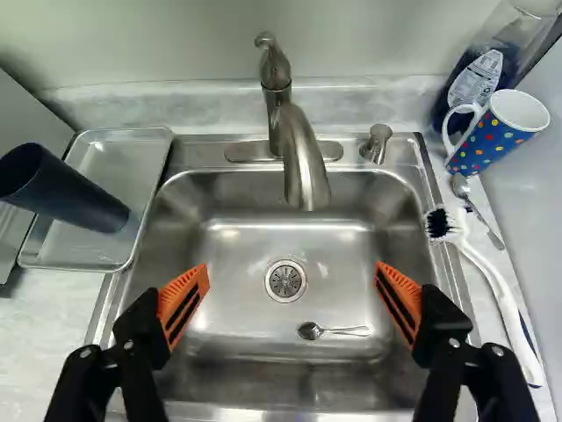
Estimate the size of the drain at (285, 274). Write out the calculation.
True size ≈ 11.3 cm
Edges: (285, 259), (285, 302)
Size in pixels = 302 - 259 = 43 px
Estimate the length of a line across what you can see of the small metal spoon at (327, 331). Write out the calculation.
True size ≈ 17.1 cm
Edges: (298, 331), (370, 331)
Size in pixels = 370 - 298 = 72 px
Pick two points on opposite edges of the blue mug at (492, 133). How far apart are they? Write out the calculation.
True size ≈ 9.7 cm
Edges: (473, 103), (506, 153)
Size in pixels = sqrt((506 - 473)^2 + (153 - 103)^2) = 60 px
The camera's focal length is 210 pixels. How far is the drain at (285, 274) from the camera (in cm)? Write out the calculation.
Distance from the camera = focal length * true size / size in pixels = 210 * 11.3 / 43 = 55.2 cm
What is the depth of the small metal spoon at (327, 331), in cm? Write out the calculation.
Distance from the camera = focal length * true size / size in pixels = 210 * 17.1 / 72 = 49.9 cm
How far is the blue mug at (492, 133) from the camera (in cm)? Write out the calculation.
Distance from the camera = focal length * true size / size in pixels = 210 * 9.7 / 60 = 33.9 cm
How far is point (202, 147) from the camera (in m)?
0.483
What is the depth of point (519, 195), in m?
0.352
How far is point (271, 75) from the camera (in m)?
0.301
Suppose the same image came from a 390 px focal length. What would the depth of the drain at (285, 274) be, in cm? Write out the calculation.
Distance from the camera = focal length * true size / size in pixels = 390 * 11.3 / 43 = 102.5 cm
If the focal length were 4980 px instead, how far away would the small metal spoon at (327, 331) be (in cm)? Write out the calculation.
Distance from the camera = focal length * true size / size in pixels = 4980 * 17.1 / 72 = 1182.8 cm
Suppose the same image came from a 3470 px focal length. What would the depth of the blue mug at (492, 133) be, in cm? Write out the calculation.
Distance from the camera = focal length * true size / size in pixels = 3470 * 9.7 / 60 = 561.0 cm
